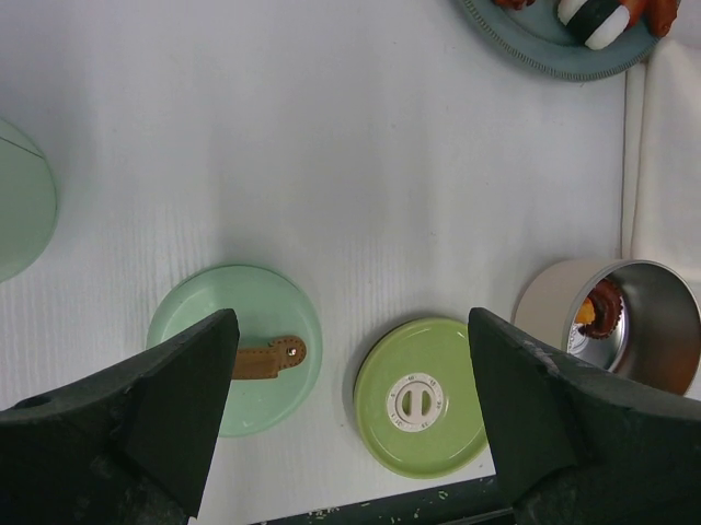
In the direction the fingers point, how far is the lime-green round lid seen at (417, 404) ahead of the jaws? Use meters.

0.034

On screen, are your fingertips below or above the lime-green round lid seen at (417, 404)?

Above.

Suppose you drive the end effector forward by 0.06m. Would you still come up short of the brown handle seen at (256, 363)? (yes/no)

No.

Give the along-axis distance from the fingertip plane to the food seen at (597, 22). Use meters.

0.236

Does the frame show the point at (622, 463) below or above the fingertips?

Below.

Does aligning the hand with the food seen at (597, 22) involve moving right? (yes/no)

Yes.

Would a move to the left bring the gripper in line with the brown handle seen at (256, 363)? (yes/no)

Yes.

